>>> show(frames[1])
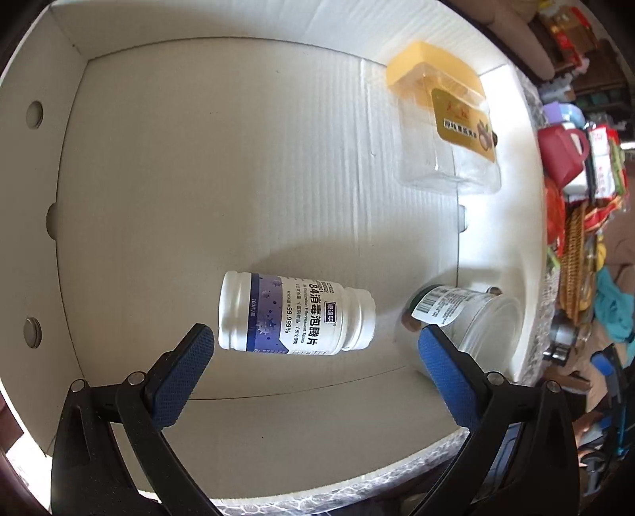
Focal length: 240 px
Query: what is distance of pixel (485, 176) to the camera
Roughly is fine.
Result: It's 15 centimetres away.
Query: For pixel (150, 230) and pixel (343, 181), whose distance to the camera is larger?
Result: Pixel (343, 181) is deeper.
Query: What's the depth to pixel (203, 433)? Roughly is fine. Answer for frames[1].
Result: The camera is 12 centimetres from pixel (203, 433).
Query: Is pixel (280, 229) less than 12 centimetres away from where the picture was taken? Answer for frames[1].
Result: No.
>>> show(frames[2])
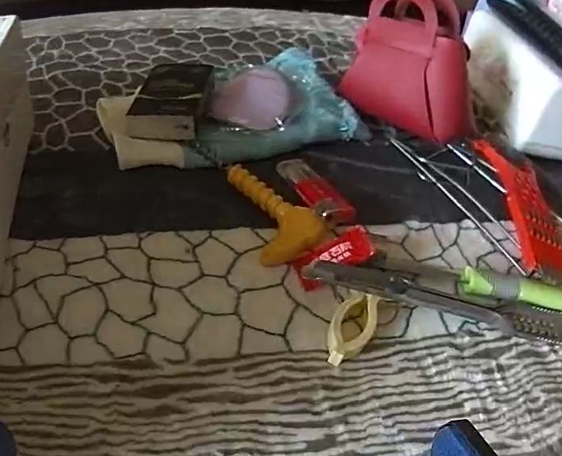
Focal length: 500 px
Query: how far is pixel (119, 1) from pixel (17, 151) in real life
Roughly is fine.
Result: Approximately 79 centimetres.
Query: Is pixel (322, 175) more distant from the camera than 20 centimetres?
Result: Yes.
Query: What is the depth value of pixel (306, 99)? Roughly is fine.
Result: Looks like 41 centimetres.
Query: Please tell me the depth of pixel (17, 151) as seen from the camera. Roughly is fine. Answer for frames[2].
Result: About 31 centimetres from the camera.
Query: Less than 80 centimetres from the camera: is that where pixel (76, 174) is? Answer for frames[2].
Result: Yes.
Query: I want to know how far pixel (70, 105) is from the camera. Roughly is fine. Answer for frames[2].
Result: Roughly 40 centimetres.
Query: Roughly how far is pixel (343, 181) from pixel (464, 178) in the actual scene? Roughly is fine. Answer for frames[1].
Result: That's roughly 9 centimetres.
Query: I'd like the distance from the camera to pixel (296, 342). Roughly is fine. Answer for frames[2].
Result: I'd say 27 centimetres.
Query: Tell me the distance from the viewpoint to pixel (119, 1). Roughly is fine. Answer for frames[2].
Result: Somewhere near 95 centimetres.
